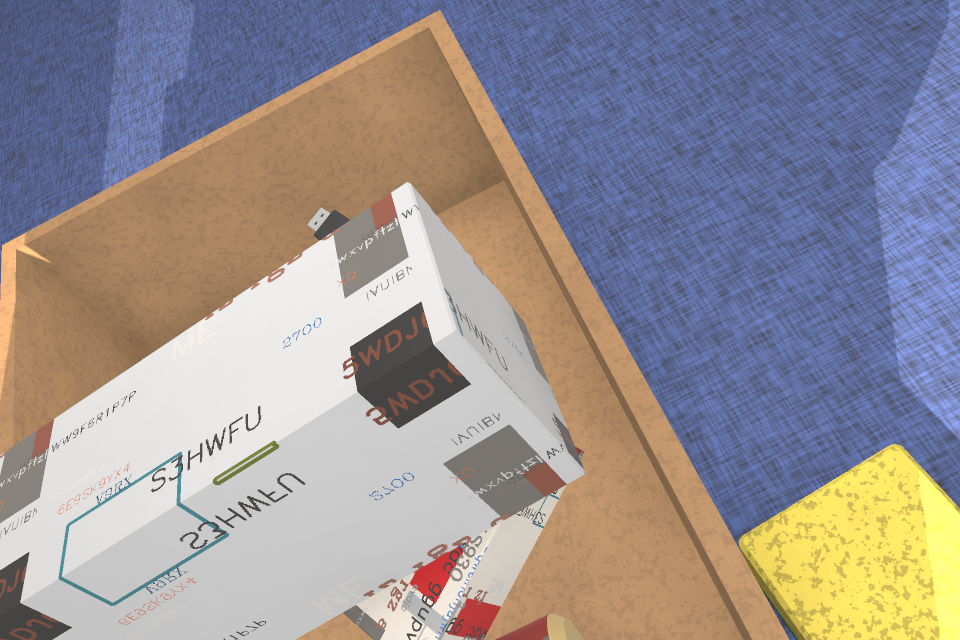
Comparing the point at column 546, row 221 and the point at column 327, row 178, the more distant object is the point at column 327, row 178.
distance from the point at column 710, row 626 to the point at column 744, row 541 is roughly 4 centimeters
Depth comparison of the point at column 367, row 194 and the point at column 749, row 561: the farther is the point at column 367, row 194.
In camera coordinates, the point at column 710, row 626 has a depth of 37 centimeters.
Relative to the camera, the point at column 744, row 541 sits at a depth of 36 centimeters.
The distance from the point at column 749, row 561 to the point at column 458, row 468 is 14 centimeters.
